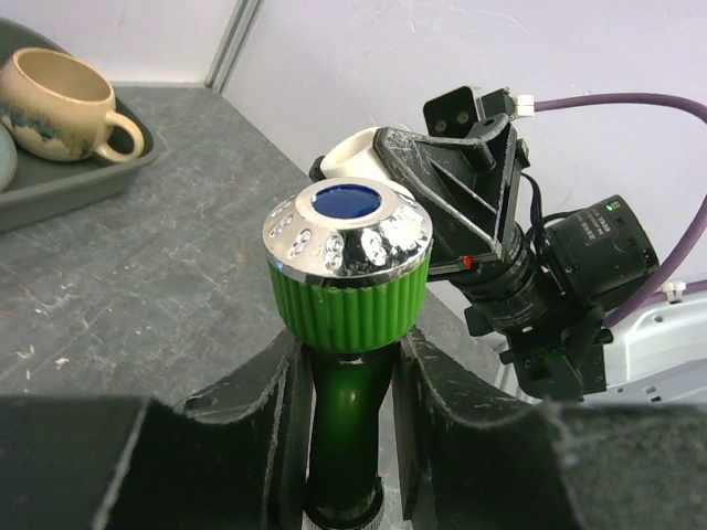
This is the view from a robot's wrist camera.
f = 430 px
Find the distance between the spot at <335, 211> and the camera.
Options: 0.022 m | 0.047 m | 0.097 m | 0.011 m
0.097 m
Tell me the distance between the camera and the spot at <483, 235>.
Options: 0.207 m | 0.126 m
0.207 m
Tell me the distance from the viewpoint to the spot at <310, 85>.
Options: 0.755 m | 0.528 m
0.755 m
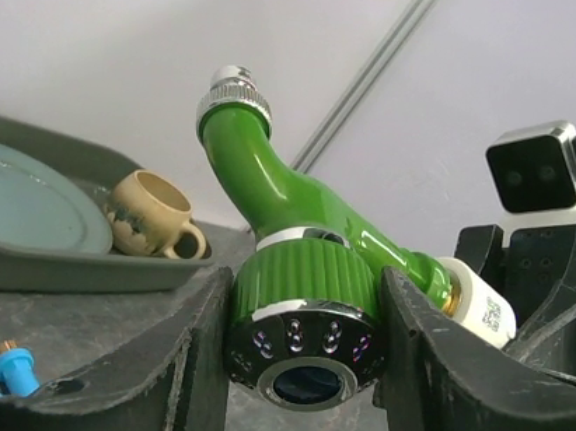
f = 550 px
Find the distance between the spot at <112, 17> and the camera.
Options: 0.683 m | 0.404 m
0.683 m
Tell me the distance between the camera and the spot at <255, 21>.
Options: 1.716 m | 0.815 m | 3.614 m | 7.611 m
0.815 m
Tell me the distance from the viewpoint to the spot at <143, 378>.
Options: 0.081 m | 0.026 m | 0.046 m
0.081 m
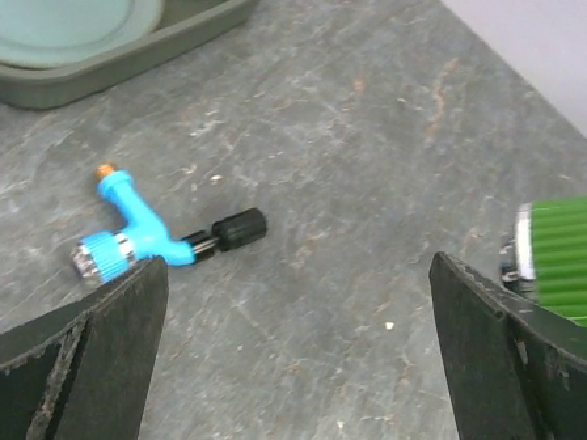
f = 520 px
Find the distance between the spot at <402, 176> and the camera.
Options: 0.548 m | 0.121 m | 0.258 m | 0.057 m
0.548 m
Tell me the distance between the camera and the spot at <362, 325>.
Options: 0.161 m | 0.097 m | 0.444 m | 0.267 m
0.444 m
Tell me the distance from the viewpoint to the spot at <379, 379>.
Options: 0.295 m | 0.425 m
0.425 m
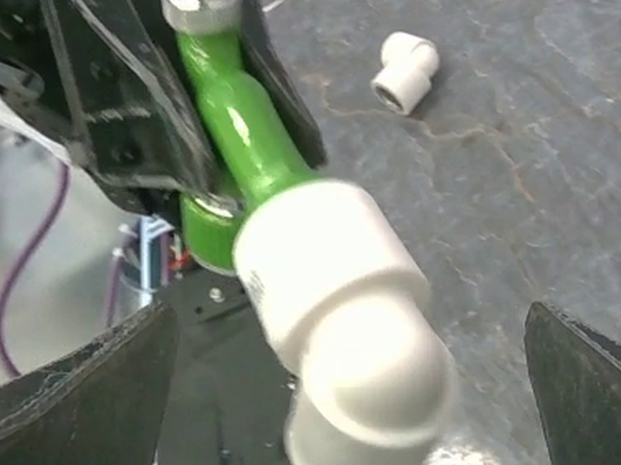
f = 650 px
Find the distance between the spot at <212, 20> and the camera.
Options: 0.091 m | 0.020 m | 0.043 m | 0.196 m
0.196 m
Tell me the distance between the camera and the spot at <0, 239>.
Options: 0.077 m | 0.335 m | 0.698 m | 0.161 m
0.698 m
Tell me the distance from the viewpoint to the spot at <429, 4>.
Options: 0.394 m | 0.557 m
0.557 m
